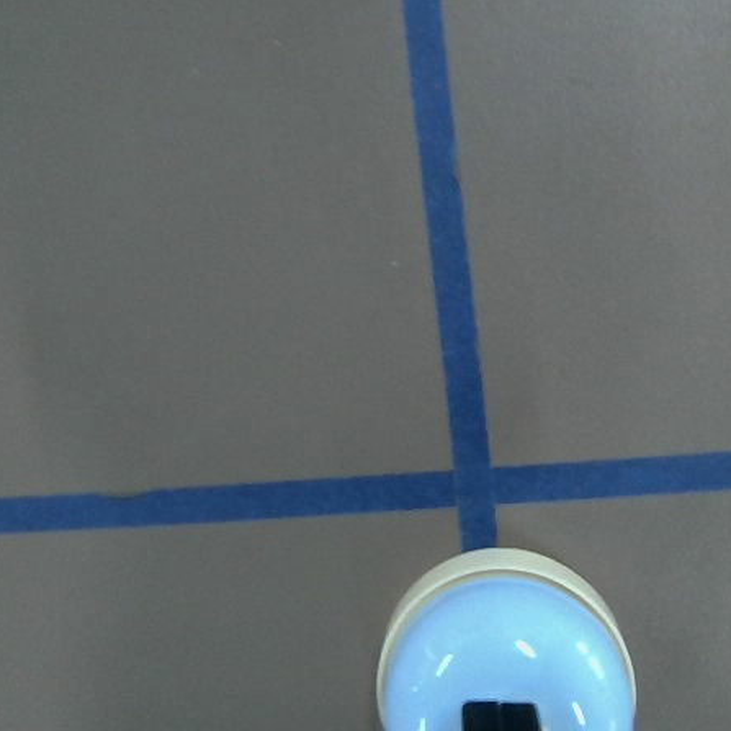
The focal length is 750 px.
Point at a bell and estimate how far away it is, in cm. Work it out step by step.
Location: (460, 651)
Endpoints: (385, 639), (623, 639)
Apparent size = 623 - 385 = 238 px
Real size ≈ 5.7 cm
Distance from the camera = focal length * real size / apparent size = 750 * 5.7 / 238 = 18.0 cm
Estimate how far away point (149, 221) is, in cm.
20.2
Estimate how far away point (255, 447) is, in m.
0.201
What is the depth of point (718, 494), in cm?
19.5
